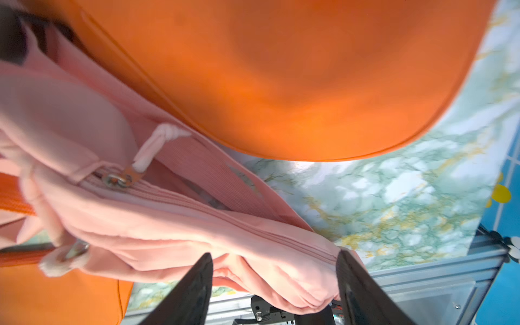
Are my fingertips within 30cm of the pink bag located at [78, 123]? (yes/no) yes
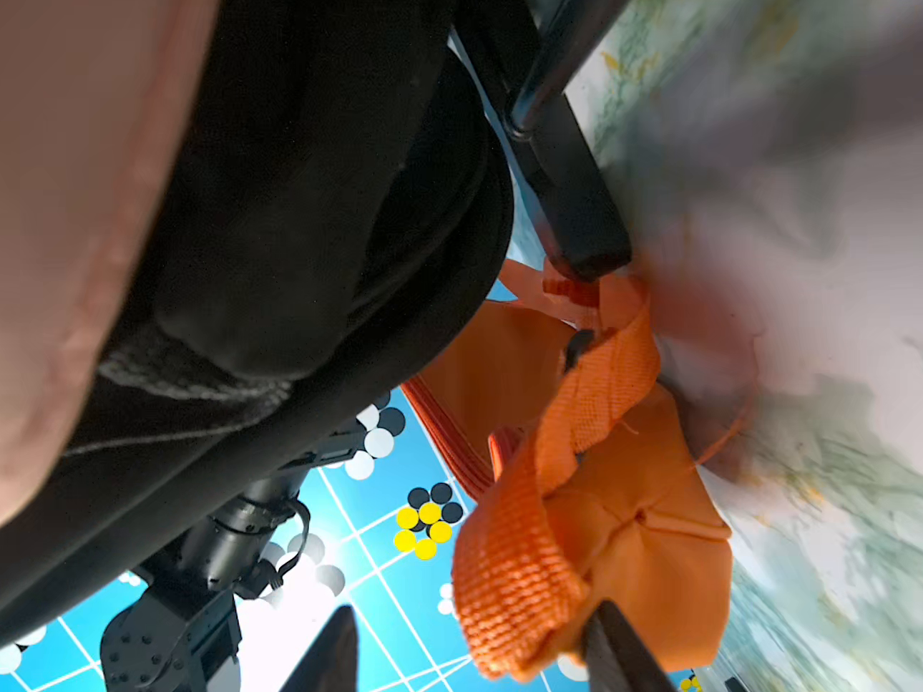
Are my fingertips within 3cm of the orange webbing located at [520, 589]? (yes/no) yes
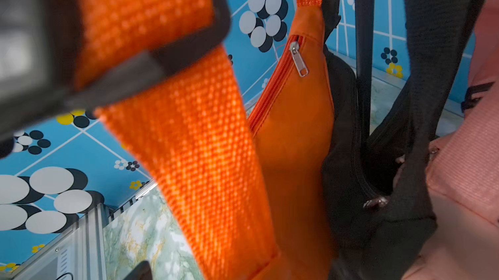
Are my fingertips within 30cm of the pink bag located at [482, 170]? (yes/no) yes
